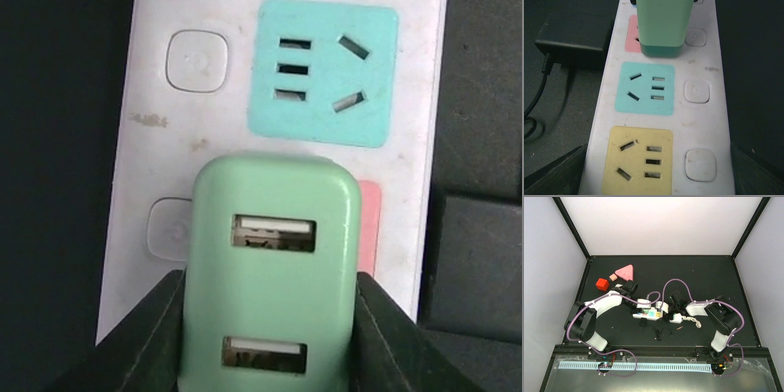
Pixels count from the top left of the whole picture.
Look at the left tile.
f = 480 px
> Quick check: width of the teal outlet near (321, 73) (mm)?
33 millimetres
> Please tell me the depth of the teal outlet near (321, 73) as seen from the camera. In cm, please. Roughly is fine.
11 centimetres
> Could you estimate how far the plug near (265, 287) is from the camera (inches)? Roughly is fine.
3 inches
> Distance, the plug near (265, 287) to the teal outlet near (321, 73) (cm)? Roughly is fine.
5 centimetres
